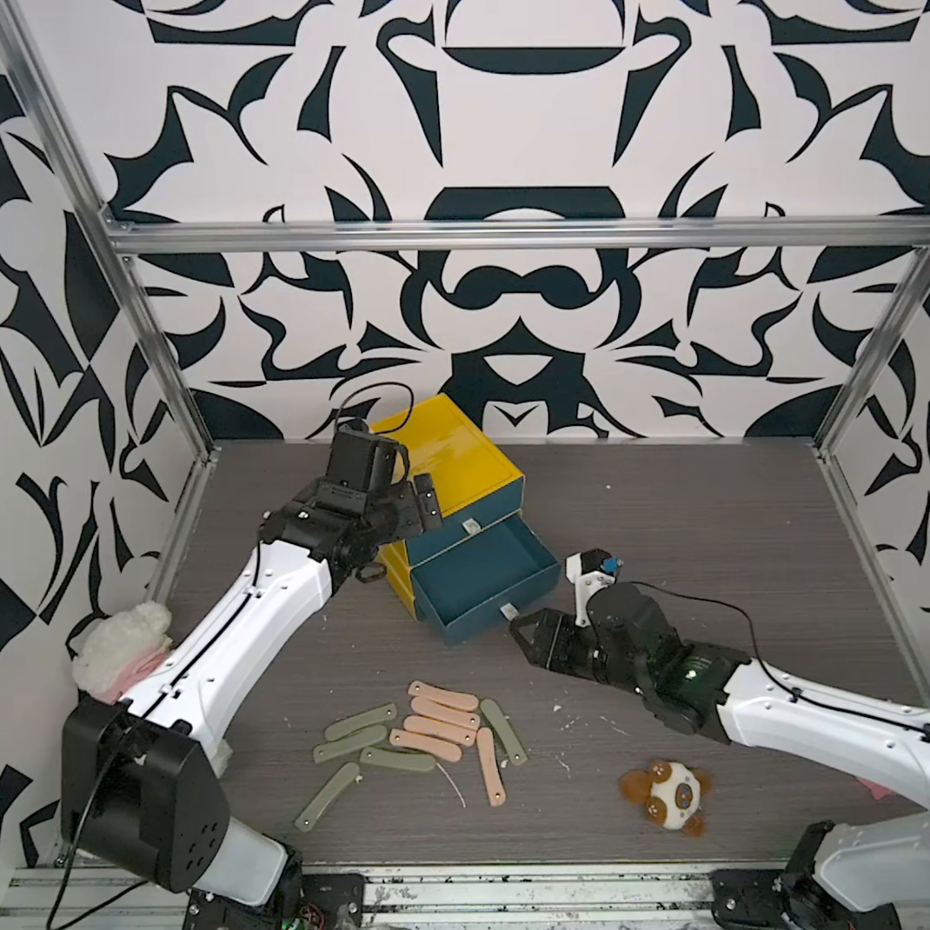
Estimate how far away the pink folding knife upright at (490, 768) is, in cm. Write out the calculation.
Physical size ≈ 9.8 cm
Endpoints: (483, 728), (498, 807)
Size in the image = √((498 - 483)² + (807 - 728)²) = 80 px
Focal length ≈ 660 px
Depth = focal length × physical size / size in the image = 660 × 9.8 / 80 = 80.9 cm
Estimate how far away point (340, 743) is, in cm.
87.3
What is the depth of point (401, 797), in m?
0.84
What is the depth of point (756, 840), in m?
0.82
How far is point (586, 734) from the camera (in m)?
0.89
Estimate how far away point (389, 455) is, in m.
0.65
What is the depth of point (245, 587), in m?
0.52
